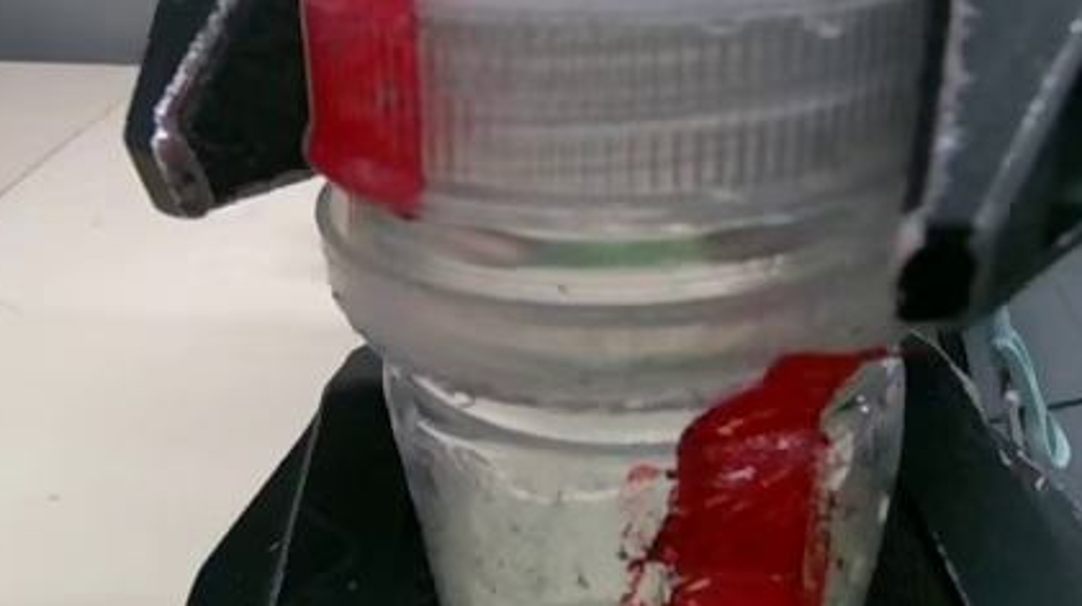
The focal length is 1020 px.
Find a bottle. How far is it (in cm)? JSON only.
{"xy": [628, 442], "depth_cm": 5.5}
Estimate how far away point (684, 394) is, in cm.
5.4
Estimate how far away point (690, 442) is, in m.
0.055
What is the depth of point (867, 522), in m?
0.060
